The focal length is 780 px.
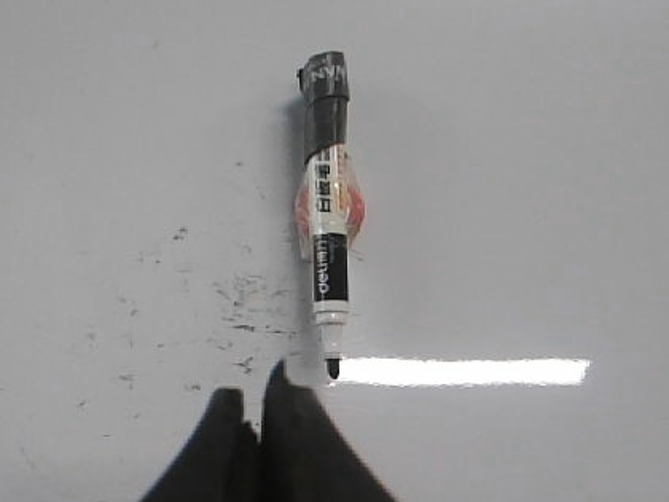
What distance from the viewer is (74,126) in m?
0.347

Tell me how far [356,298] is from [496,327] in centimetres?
6.1

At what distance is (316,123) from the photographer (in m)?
0.324

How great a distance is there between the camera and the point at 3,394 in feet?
1.053

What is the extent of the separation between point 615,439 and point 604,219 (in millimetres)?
94

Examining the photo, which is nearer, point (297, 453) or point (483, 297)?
point (297, 453)

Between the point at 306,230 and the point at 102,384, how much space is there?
109 mm

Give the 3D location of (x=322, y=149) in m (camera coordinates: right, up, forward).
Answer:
(-0.005, 0.042, 0.322)

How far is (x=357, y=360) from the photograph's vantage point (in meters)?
0.335

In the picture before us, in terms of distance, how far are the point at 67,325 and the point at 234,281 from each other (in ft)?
0.245

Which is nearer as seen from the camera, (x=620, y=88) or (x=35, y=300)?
(x=35, y=300)

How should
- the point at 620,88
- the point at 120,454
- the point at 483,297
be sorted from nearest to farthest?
1. the point at 120,454
2. the point at 483,297
3. the point at 620,88

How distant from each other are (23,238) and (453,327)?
0.192 m

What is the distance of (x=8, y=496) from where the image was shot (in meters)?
0.313

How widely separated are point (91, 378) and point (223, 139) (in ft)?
0.395

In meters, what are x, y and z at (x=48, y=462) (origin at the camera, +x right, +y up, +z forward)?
(-0.119, -0.088, 0.316)

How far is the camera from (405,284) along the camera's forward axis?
1.127 feet

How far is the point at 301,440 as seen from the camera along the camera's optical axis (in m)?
0.102

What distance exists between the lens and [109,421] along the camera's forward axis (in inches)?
12.67

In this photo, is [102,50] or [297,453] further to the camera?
[102,50]

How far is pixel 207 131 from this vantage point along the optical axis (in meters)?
0.352

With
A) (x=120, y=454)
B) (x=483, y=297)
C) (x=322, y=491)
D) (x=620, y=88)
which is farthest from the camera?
(x=620, y=88)

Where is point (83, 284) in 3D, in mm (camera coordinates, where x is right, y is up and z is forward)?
(-109, -15, 333)
